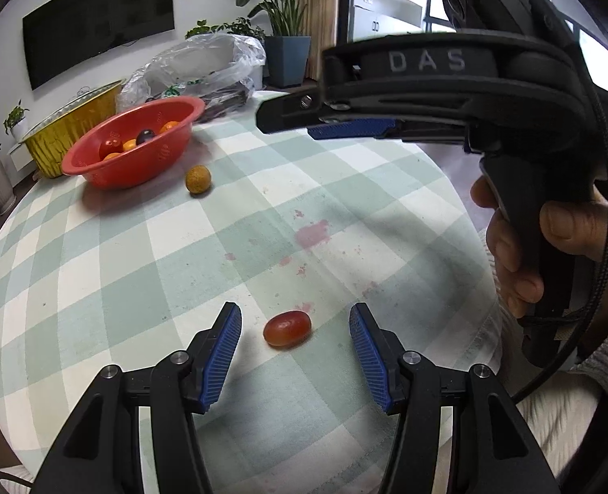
closer to camera (the red bowl at pixel <132, 176> vs the red oval fruit at pixel <287, 329>) = the red oval fruit
closer to camera (the surface at <261, 198> vs the surface at <292, 370>) = the surface at <292, 370>
closer to camera (the round yellow-brown fruit at pixel <198, 179> vs the surface at <472, 298>) = the surface at <472, 298>
closer to camera (the surface at <280, 394> vs the surface at <206, 261>) = the surface at <280, 394>
closer to camera (the surface at <97, 203> vs the surface at <89, 319>) = the surface at <89, 319>
distance between the round yellow-brown fruit at pixel <198, 179> and the red bowl at pixel <132, 176> = 82 mm
